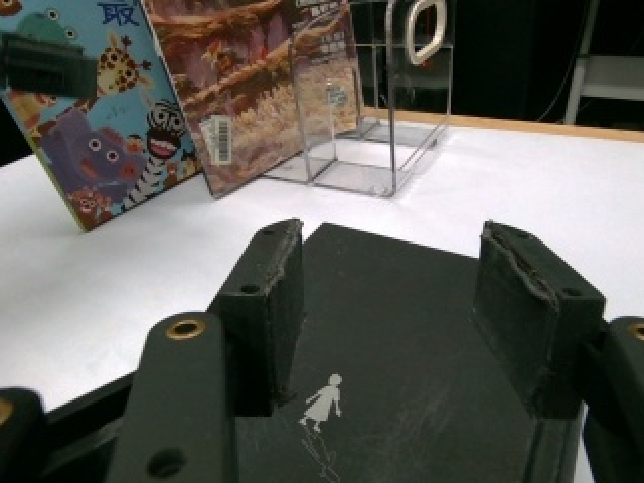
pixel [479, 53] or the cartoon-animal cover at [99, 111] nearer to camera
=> the cartoon-animal cover at [99, 111]
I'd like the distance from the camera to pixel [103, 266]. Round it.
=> 33 cm
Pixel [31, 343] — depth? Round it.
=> 27 cm
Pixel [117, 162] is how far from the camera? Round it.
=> 37 cm
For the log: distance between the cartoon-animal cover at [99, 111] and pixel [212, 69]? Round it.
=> 9 cm
